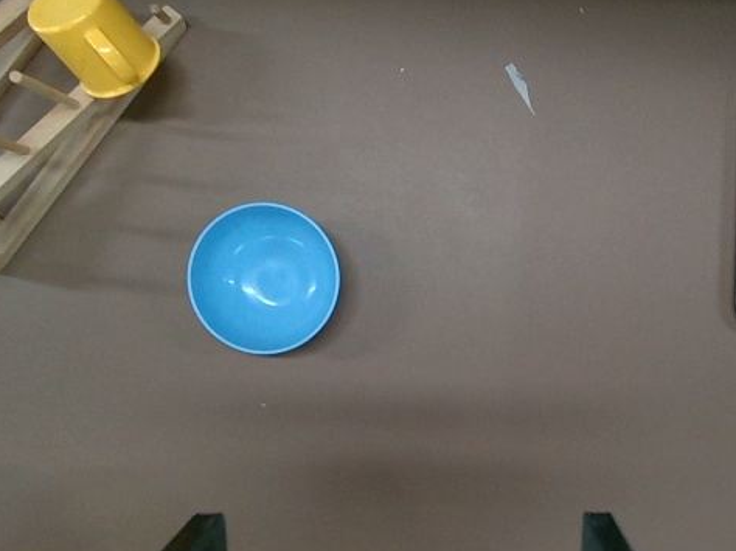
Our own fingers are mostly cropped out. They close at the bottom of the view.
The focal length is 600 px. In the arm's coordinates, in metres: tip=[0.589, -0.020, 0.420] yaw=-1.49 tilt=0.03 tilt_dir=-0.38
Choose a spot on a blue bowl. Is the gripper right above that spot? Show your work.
Blue bowl: at (261, 267)
Spot straight below the gripper: (428, 337)
Gap right in the picture: about -0.157 m
Gap up in the picture: about 0.071 m
Picture right, in the arm's axes = (cos(yaw), sin(yaw)) = (cos(-1.49), sin(-1.49)) = (0.081, -0.997)
Picture up, in the arm's axes = (-sin(yaw), cos(yaw)) = (0.997, 0.081)
Move = gap right * picture right + gap up * picture up = -0.157 * (0.081, -0.997) + 0.071 * (0.997, 0.081) = (0.058, 0.162) m
Goal = tip + move = (0.589, -0.020) + (0.058, 0.162) = (0.647, 0.142) m
Distance to move = sqrt(0.058^2 + 0.162^2) = 0.172 m
Lined up (within 0.02 m)? 0.172 >= 0.02, so no
